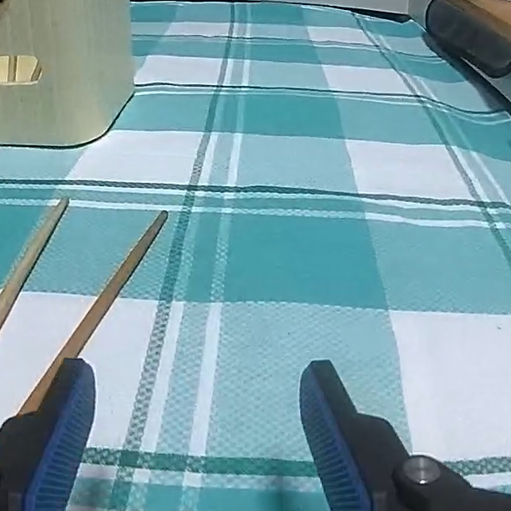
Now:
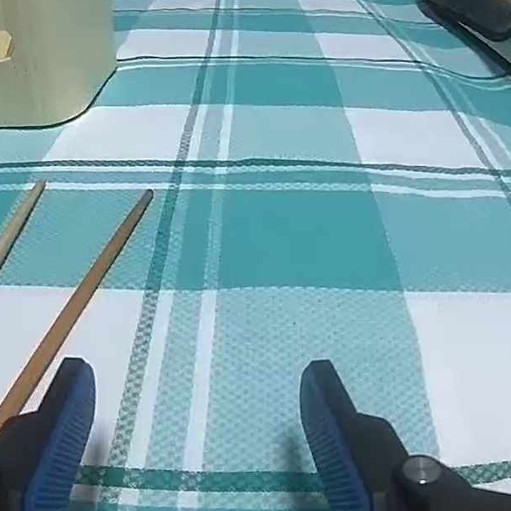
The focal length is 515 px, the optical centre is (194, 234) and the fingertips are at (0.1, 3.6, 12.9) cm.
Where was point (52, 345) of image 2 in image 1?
[75, 346]
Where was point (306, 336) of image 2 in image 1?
[298, 346]
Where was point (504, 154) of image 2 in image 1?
[492, 187]
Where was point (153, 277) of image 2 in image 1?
[166, 290]
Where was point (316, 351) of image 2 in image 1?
[308, 357]
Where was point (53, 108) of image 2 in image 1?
[74, 130]
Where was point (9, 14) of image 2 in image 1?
[38, 40]
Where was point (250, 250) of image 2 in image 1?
[254, 269]
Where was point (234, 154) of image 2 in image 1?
[241, 181]
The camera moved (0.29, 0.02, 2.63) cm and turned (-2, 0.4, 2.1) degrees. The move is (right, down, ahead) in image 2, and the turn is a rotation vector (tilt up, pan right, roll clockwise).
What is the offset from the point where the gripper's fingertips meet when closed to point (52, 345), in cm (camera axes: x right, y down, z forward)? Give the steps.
Match in image 1: (75, 346)
Lens distortion: too large to triangulate
Estimated depth: about 17.6 cm
Right of the camera: about -5.1 cm
Down from the camera: about 4.0 cm
Offset = (right, down, depth) - fingertips = (-5.1, 4.0, 17.6) - (0.1, 3.6, 12.9) = (-5.2, 0.4, 4.7) cm
Between the fingers? no
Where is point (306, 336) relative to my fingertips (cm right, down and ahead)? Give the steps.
Match in image 1: (298, 346)
Lens distortion: small
Without the rotation = (298, 346) rotated by (2, -0.4, -2.1) degrees = (297, 323)
Disparity in y = 323 - 336 = -13 px
Pixels from centre = 323 - 234 = 89 px
Depth = (focal length * move down - pixels from centre * move ahead) / disparity = (515 * 0.02 - 89 * 2.63) / (-13) = (10.3 - 234.07) / (-13) = -223.77 / (-13) = 17.2 cm
Right of the camera: about 3.9 cm
Down from the camera: about 3.5 cm
Offset = (right, down, depth) - fingertips = (3.9, 3.5, 17.2) - (0.1, 3.6, 12.9) = (3.8, -0.1, 4.3) cm
Between the fingers? no
